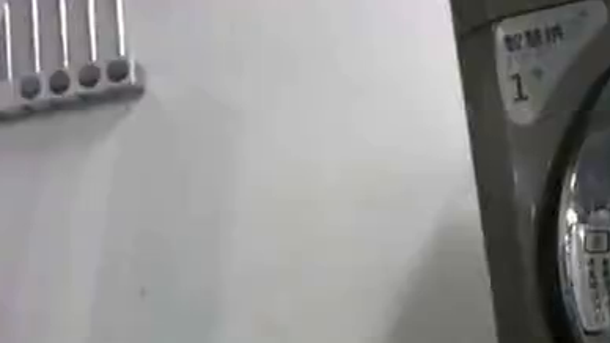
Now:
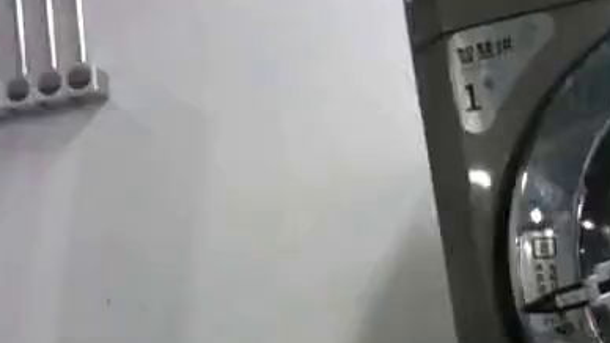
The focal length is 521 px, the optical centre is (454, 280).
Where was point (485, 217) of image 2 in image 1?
[529, 215]
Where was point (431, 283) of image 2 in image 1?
[461, 280]
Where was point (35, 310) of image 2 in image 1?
[71, 299]
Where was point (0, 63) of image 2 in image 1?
[44, 57]
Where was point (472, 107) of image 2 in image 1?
[519, 97]
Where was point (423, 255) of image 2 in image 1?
[458, 255]
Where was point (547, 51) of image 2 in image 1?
[598, 39]
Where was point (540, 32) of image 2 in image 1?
[591, 19]
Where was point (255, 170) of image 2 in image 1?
[287, 164]
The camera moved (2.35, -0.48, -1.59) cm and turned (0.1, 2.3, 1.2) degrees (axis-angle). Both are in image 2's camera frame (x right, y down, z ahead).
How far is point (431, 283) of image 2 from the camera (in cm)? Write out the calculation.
Same point in image 1: (461, 280)
Lens distortion: small
Without the rotation = (461, 280) rotated by (-0.1, -2.3, -1.2) degrees = (440, 281)
Disparity in x = 440 - 431 = 9 px, too small to triangulate
Depth ≈ 130.1 cm
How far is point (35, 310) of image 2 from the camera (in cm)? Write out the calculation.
Same point in image 1: (71, 299)
Lens distortion: small
Without the rotation = (71, 299) rotated by (-0.1, -2.3, -1.2) degrees = (38, 309)
Disparity in x = 38 - 35 = 3 px, too small to triangulate
Depth ≈ 143.7 cm
